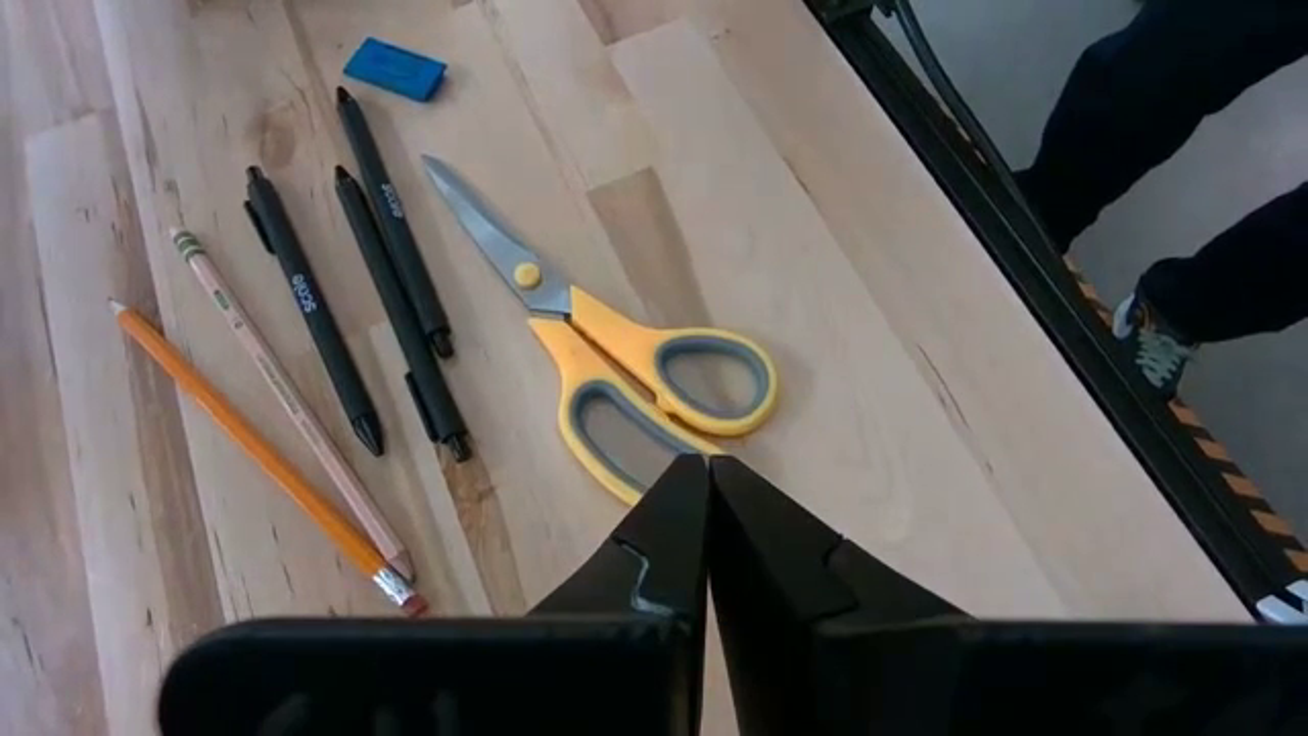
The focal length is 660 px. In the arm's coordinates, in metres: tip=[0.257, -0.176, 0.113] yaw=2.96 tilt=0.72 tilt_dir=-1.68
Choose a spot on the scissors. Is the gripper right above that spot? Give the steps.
Scissors: at (583, 330)
Going straight down, the gripper lands at: (711, 563)
Offset right in the image ≈ -0.046 m
Offset up in the image ≈ 0.085 m
Image right, in the arm's axes = (cos(yaw), sin(yaw)) = (cos(2.96), sin(2.96)) = (-0.984, 0.181)
Image up, in the arm's axes = (-sin(yaw), cos(yaw)) = (-0.181, -0.984)
Move = offset right × image right + offset up × image up = -0.046 × (-0.984, 0.181) + 0.085 × (-0.181, -0.984) = (0.030, -0.092) m
Goal = tip + move = (0.257, -0.176) + (0.030, -0.092) = (0.287, -0.268) m
Length of the move = √(0.030² + (-0.092)²) = 0.097 m
Lined up (within 0.02 m)? 0.097 ≥ 0.02, so no
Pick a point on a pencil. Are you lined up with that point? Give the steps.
Pencil: at (197, 258)
Going straight down, the gripper lands at: (711, 563)
Offset right in the image ≈ -0.213 m
Offset up in the image ≈ 0.124 m
Image right, in the arm's axes = (cos(yaw), sin(yaw)) = (cos(2.96), sin(2.96)) = (-0.984, 0.181)
Image up, in the arm's axes = (-sin(yaw), cos(yaw)) = (-0.181, -0.984)
Move = offset right × image right + offset up × image up = -0.213 × (-0.984, 0.181) + 0.124 × (-0.181, -0.984) = (0.187, -0.161) m
Goal = tip + move = (0.257, -0.176) + (0.187, -0.161) = (0.444, -0.337) m
Length of the move = √(0.187² + (-0.161)²) = 0.247 m
Lined up (within 0.02 m)? 0.247 ≥ 0.02, so no
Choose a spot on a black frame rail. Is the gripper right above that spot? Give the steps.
Black frame rail: at (1264, 579)
Going straight down, the gripper lands at: (711, 563)
Offset right in the image ≈ 0.184 m
Offset up in the image ≈ -0.007 m
Image right, in the arm's axes = (cos(yaw), sin(yaw)) = (cos(2.96), sin(2.96)) = (-0.984, 0.181)
Image up, in the arm's axes = (-sin(yaw), cos(yaw)) = (-0.181, -0.984)
Move = offset right × image right + offset up × image up = 0.184 × (-0.984, 0.181) + (-0.007) × (-0.181, -0.984) = (-0.180, 0.040) m
Goal = tip + move = (0.257, -0.176) + (-0.180, 0.040) = (0.077, -0.136) m
Length of the move = √((-0.180)² + 0.040²) = 0.184 m
Lined up (within 0.02 m)? 0.184 ≥ 0.02, so no
